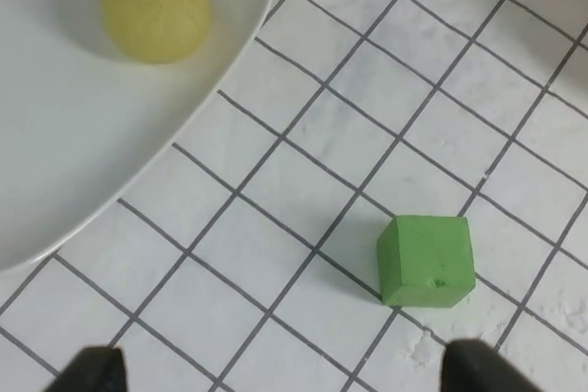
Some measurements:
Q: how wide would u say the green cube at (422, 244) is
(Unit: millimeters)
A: 43 millimeters
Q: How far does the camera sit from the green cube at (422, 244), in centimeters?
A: 40.4 centimeters
